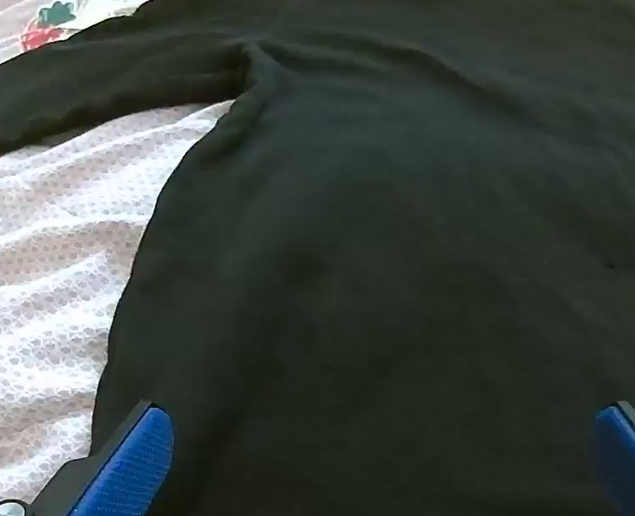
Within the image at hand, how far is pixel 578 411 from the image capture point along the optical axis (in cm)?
15.1

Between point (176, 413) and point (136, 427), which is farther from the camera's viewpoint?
point (176, 413)

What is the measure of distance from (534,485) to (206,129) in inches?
8.48

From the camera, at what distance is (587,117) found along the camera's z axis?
0.813 feet

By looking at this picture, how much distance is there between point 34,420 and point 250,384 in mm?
79

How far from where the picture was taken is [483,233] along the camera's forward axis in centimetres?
19.6

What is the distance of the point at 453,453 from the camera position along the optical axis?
0.482 ft

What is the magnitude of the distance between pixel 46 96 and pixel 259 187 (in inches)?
7.29

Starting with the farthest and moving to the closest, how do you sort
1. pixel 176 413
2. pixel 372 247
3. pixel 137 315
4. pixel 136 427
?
pixel 372 247
pixel 137 315
pixel 176 413
pixel 136 427

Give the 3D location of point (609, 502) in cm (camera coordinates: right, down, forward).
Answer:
(9.0, 7.8, 13.1)

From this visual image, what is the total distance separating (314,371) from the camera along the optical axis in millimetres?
163

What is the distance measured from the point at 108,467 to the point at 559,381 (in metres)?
0.14

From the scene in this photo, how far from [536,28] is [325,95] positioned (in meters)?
0.17

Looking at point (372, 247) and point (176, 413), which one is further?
point (372, 247)

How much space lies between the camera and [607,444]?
94mm

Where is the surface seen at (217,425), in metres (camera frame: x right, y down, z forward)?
(-0.031, 0.050, 0.149)

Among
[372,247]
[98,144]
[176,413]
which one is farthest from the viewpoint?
[98,144]

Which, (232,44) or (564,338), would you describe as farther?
(232,44)

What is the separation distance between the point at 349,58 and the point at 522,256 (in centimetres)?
16.0

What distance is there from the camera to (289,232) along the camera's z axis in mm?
188

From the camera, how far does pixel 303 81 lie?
10.67 inches

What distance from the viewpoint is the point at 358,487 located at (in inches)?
5.62

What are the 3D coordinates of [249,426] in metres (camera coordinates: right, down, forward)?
(-0.022, 0.051, 0.152)
